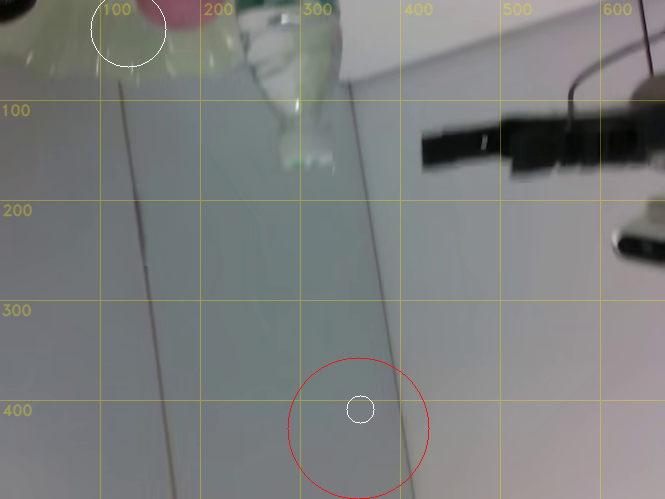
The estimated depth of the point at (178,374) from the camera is 60.0 cm.
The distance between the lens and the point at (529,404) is 78.9 cm.
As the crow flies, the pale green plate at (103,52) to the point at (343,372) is 46.9 cm.
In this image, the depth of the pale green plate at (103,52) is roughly 54.2 cm.
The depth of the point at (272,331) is 71.0 cm.
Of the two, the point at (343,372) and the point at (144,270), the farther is the point at (343,372).
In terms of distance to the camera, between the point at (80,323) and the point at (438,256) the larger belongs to the point at (438,256).
